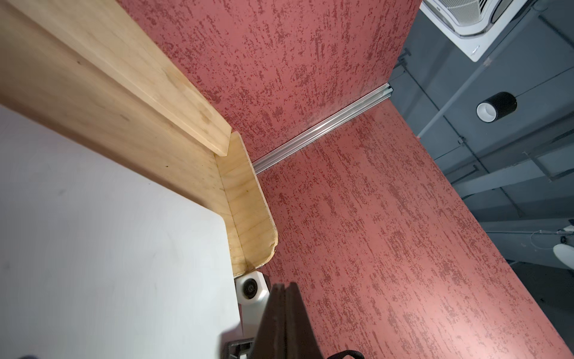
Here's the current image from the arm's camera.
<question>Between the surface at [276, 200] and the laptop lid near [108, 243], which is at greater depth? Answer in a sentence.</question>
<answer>Of the surface at [276, 200] and the laptop lid near [108, 243], the one sitting further away is the surface at [276, 200].</answer>
